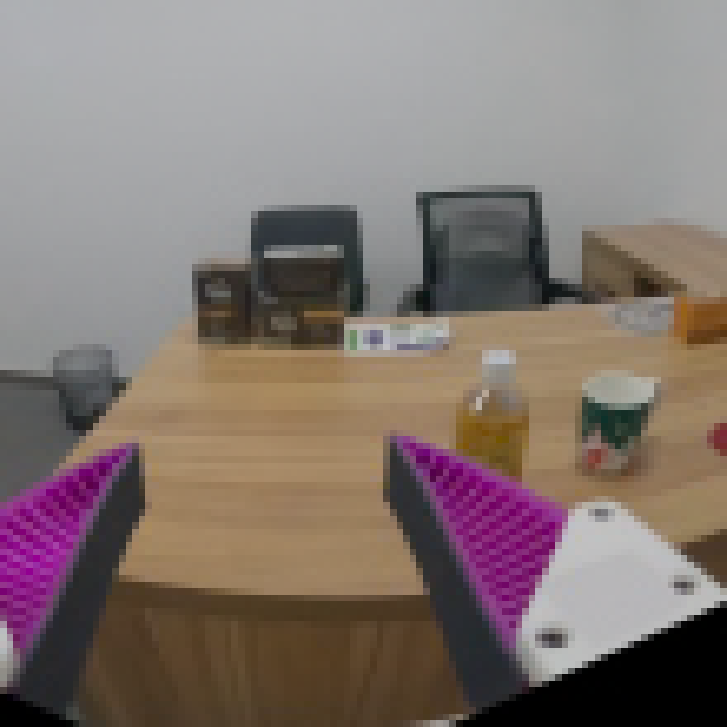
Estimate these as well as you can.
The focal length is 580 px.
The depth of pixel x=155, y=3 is 5.6 feet.
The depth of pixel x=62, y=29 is 5.6 feet.
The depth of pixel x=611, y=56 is 6.2 feet.
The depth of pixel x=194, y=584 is 1.6 feet.
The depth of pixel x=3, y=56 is 5.6 feet.
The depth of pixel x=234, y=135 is 6.3 feet.
